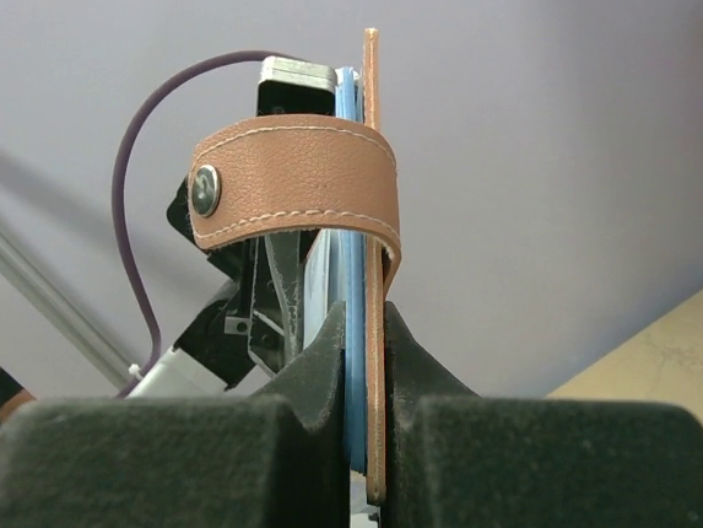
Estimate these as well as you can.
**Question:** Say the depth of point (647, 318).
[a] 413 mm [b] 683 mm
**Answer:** b

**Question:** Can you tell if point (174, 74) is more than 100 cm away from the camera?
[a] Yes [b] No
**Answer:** b

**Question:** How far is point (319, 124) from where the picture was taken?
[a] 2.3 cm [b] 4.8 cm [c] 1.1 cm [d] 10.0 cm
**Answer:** d

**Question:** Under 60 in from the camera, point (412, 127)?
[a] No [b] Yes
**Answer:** b

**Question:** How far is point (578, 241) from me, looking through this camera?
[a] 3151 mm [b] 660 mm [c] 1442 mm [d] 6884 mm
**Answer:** b

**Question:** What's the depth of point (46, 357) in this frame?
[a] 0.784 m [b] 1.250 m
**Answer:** a

